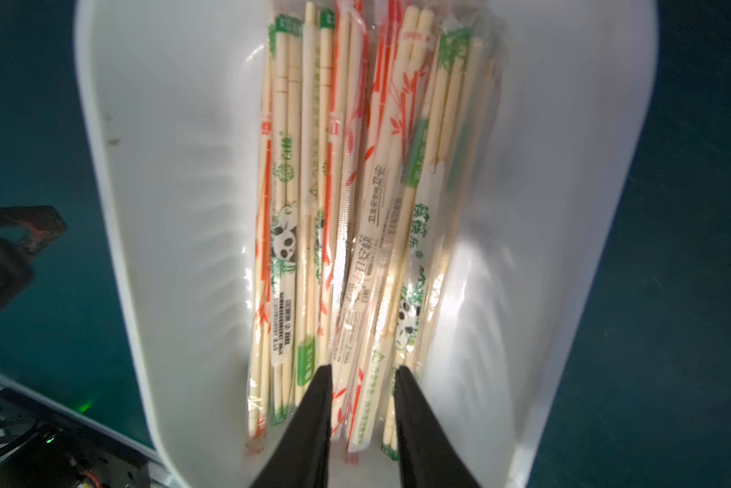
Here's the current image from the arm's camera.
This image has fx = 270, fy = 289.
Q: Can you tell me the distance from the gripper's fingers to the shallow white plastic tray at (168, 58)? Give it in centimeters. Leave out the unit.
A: 14.0
